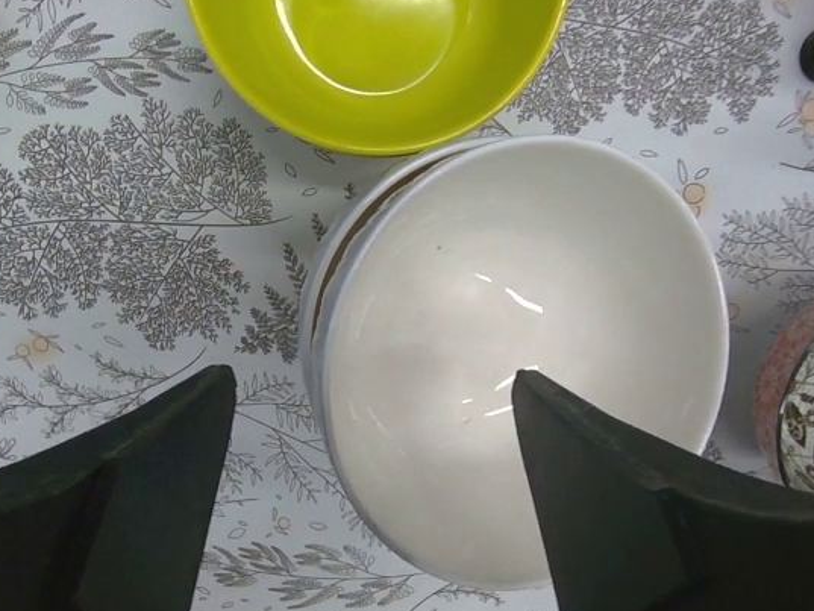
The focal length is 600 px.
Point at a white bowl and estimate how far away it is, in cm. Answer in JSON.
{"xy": [543, 253], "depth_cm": 19.3}
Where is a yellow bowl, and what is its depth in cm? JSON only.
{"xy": [370, 47], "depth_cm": 21.4}
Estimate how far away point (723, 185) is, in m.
0.26
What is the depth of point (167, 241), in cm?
25.9
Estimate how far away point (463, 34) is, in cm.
21.2
